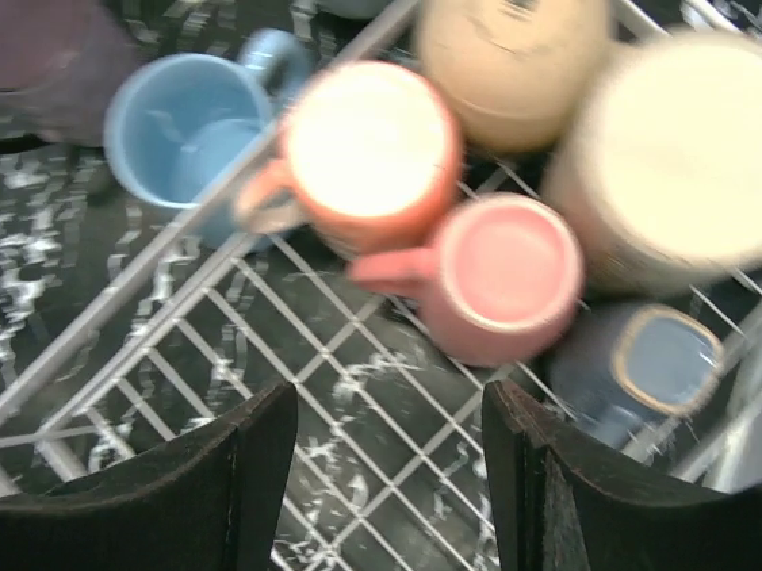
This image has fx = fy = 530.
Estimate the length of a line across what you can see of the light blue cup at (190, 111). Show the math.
Real size ≈ 12.4 cm
Opposite edges: (120, 183), (273, 29)
Size in pixels = √((273 − 120)² + (183 − 29)²) = 217 px
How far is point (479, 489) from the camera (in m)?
0.355
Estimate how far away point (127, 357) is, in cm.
32.0
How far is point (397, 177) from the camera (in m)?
0.234
